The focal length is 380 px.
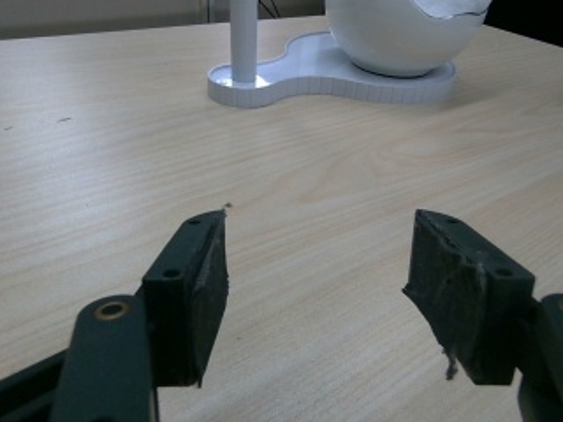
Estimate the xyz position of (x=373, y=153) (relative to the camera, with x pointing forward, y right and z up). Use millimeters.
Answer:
(255, 62, 38)

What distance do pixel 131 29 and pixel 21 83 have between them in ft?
4.426

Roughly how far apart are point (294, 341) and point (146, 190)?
117mm

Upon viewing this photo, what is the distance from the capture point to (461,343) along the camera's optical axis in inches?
3.02

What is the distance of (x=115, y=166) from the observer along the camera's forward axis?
222mm

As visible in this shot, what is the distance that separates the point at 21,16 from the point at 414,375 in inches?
64.13

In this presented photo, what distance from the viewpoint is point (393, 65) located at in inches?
12.50

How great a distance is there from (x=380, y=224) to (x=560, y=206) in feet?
0.386

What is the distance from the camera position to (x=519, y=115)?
32.5cm

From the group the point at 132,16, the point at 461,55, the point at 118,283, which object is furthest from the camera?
the point at 132,16

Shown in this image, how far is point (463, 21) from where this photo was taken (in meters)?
0.288

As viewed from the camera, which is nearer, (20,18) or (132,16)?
(20,18)

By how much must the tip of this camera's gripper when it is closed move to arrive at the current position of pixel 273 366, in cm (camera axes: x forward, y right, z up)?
(2.1, -1.4, -4.7)

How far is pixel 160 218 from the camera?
19.0 centimetres

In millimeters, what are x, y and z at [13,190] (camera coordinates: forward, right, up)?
(199, -139, 10)

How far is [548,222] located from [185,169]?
20.9 cm

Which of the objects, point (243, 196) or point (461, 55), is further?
point (461, 55)

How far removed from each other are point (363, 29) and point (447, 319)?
276 mm

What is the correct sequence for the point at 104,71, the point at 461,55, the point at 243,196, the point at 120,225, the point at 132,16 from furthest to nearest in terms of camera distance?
the point at 132,16 > the point at 461,55 > the point at 104,71 > the point at 243,196 > the point at 120,225

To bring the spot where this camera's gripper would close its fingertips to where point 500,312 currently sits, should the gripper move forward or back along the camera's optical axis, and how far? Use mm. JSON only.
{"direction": "back", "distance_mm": 44}

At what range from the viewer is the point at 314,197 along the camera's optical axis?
213mm

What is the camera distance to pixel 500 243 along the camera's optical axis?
0.194 metres

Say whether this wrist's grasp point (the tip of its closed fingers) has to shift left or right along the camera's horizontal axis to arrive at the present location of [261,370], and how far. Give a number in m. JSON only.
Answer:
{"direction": "left", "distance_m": 0.019}

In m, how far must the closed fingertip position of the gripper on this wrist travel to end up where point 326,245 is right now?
0.072

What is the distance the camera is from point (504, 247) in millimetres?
193

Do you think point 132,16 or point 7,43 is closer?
point 7,43

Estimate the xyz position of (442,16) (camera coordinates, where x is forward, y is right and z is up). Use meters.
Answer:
(0.279, 0.119, 0.144)
